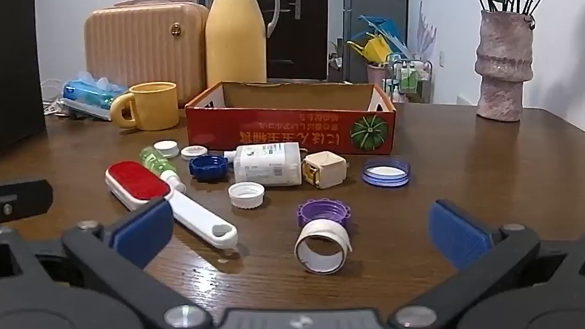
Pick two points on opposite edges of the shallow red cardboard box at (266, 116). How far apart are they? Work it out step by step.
Physical span ≈ 32.9 cm
Edge pixels: (186, 115), (394, 119)
Apparent span = √((394 - 186)² + (119 - 115)²) = 208 px
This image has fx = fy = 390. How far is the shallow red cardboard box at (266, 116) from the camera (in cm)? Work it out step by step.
Distance from the camera = focal length × physical span / apparent span = 390 × 32.9 / 208 = 61.7 cm
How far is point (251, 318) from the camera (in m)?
0.054
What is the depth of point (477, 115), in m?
0.837
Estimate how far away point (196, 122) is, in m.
0.613
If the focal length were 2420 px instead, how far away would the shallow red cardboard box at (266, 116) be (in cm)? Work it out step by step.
Distance from the camera = focal length × physical span / apparent span = 2420 × 32.9 / 208 = 382.8 cm
